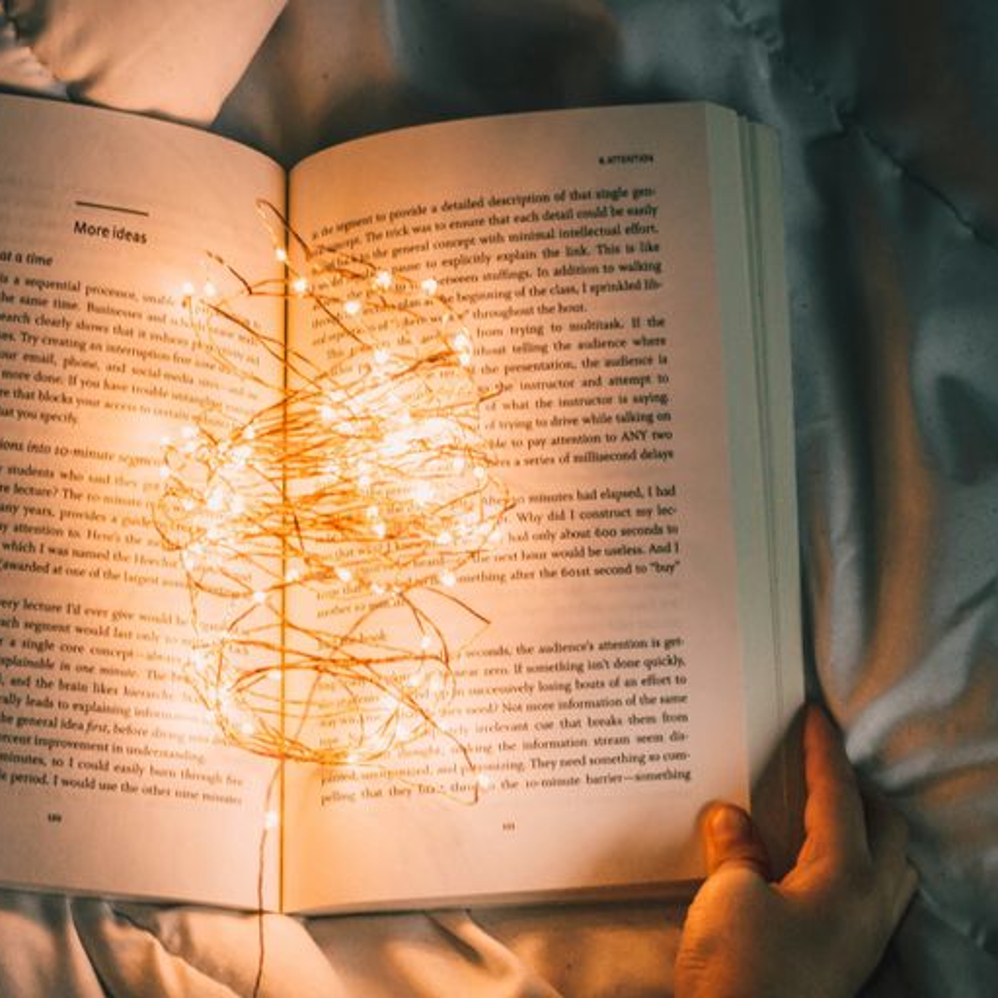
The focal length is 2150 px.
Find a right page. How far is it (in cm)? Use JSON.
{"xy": [595, 511], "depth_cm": 59.0}
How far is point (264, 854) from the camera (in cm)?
59.2
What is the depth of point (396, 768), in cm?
58.6
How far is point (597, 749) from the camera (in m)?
0.58
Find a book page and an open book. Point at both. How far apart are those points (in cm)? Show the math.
Book page: at (22, 507), depth ≈ 58.6 cm
Open book: at (80, 601), depth ≈ 58.5 cm
Difference in the image plane ≈ 3.0 cm
Depth difference = 58.6 − 58.5 = 0.1 cm
Distance = √(difference in the image plane² + depth difference²) = √(3.0² + 0.1²) = 3.0 cm
